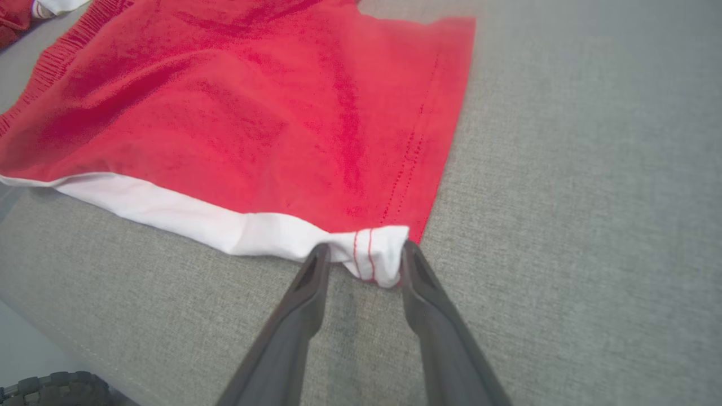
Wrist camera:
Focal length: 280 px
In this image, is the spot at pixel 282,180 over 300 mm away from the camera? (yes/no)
No

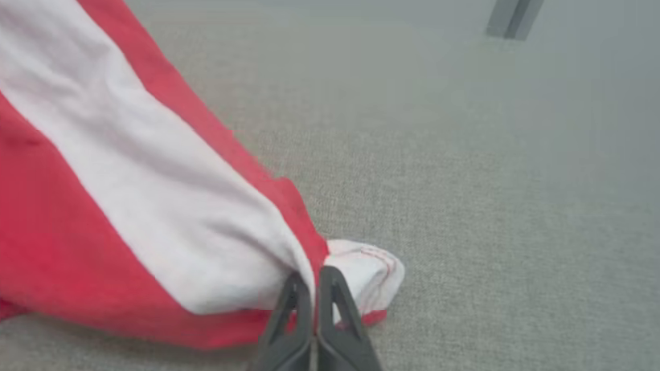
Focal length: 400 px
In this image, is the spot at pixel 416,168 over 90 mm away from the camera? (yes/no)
Yes

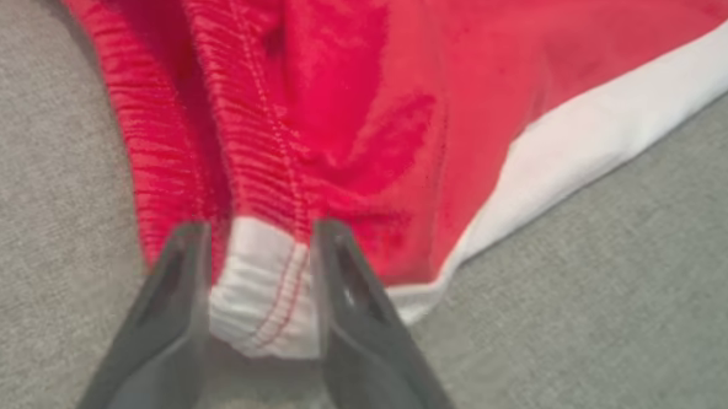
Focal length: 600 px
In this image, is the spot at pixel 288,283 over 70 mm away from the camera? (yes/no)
Yes

